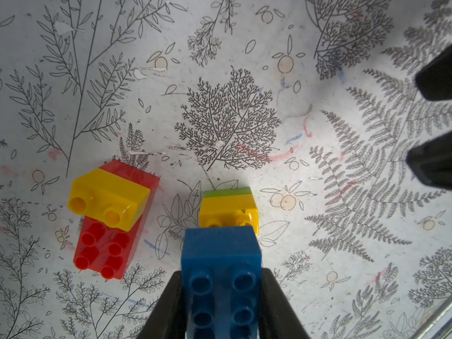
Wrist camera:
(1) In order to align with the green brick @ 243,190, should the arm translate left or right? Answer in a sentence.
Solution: Horizontally, the green brick @ 243,190 is offset from the gripper to the right.
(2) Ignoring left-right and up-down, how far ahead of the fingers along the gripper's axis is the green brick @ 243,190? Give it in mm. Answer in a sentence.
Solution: Along the tool axis, the green brick @ 243,190 sits beyond the tool tip by 48 mm.
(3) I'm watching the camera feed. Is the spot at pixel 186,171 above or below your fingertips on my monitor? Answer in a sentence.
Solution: In the photo, the spot at pixel 186,171 is above the fingertips.
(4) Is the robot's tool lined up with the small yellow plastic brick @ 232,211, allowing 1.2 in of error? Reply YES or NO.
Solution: YES.
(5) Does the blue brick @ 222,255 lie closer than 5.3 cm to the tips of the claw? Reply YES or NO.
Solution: YES.
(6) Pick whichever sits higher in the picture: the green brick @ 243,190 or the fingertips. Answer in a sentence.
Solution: The green brick @ 243,190 is higher in the picture.
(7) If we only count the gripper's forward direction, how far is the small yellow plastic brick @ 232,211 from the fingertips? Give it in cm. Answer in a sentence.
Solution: Moving straight along its axis, the tool tip reaches the level of the small yellow plastic brick @ 232,211 after 2.5 cm.
